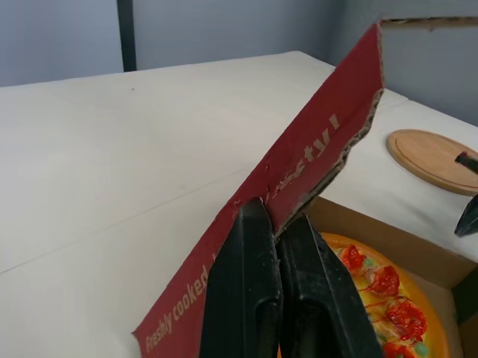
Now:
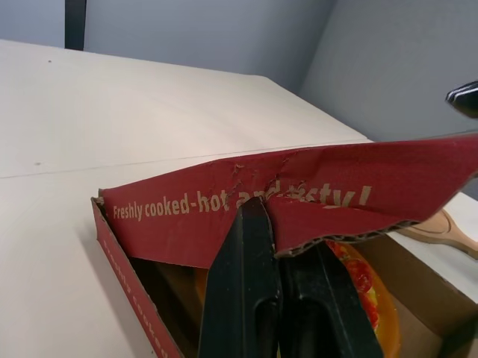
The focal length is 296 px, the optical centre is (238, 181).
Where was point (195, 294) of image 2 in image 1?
hidden
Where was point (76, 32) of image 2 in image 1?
[129, 50]
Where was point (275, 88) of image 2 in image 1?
[312, 65]
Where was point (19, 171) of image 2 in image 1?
[171, 196]
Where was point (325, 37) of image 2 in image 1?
[355, 3]
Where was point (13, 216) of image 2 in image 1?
[187, 229]
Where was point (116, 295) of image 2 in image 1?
hidden
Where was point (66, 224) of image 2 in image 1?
hidden
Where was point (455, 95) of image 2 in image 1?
out of view
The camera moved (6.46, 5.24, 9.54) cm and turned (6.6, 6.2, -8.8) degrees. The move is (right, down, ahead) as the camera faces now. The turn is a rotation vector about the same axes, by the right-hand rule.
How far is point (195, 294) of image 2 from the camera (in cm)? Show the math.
In image 1: hidden, so can't triangulate
Depth ≈ 20.4 cm
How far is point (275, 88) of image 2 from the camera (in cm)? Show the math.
In image 1: (312, 65)
Lens distortion: small
Without the rotation = (312, 65) rotated by (-6.6, -6.2, 8.8) degrees = (290, 114)
Parallax in y = 114 - 88 = 26 px
Pixels from centre = 114 - 181 = -67 px
Depth = (focal length * move down - pixels from centre * move ahead) / parallax = (296 * 5.24 - (-67) * 9.54) / 26 = (1551.04 - (-639.18)) / 26 = 2190.22 / 26 = 84.2 cm
